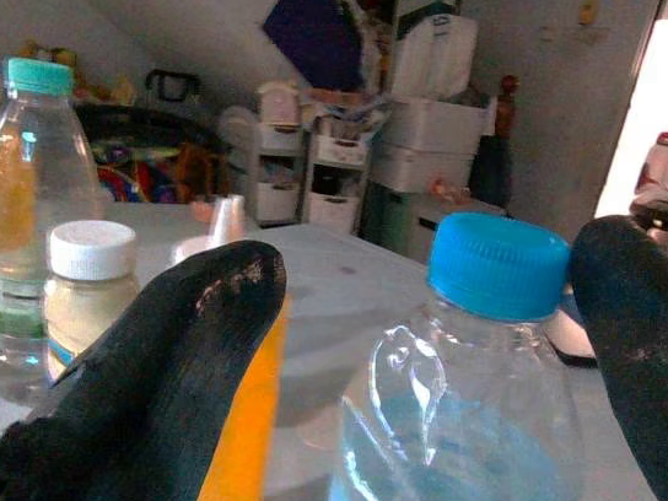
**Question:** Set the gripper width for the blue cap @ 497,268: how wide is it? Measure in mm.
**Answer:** 28 mm

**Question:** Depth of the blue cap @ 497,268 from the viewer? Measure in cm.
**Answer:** 9.7 cm

